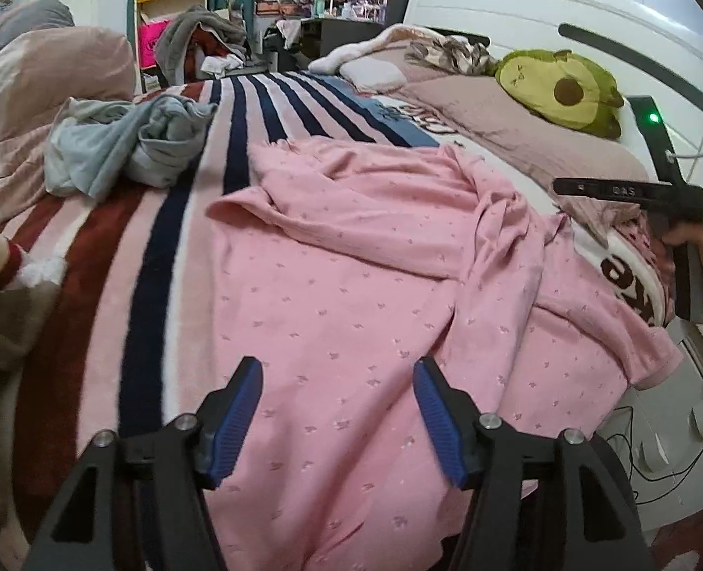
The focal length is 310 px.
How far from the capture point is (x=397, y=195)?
1.020 ft

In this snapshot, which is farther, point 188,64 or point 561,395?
point 188,64

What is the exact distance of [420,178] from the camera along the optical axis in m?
0.317

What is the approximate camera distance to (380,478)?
0.128 m

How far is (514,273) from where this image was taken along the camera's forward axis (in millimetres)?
220

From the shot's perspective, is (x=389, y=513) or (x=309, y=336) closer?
(x=389, y=513)

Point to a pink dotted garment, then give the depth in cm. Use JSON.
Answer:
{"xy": [370, 276], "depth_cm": 22.7}

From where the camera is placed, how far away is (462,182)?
1.058 feet

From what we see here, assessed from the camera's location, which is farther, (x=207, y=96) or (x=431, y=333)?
(x=207, y=96)

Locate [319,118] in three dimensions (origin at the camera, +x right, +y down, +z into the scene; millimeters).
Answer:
(-61, -339, 547)

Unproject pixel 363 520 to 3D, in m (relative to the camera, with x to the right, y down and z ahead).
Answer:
(0.007, 0.110, 0.111)

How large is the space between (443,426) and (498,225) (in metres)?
0.211

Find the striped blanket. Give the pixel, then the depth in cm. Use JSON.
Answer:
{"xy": [152, 256], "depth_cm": 21.7}

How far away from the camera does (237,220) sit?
0.809 ft

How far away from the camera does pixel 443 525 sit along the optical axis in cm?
10.2

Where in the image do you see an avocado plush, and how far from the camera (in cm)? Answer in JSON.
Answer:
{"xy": [564, 87], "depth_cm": 48.4}

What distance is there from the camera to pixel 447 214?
0.303 meters

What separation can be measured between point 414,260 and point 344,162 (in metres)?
0.157

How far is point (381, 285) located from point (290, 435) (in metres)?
0.124

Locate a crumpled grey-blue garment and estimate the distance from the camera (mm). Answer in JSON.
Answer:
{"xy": [118, 142], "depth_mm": 247}

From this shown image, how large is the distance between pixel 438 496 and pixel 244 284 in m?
0.177
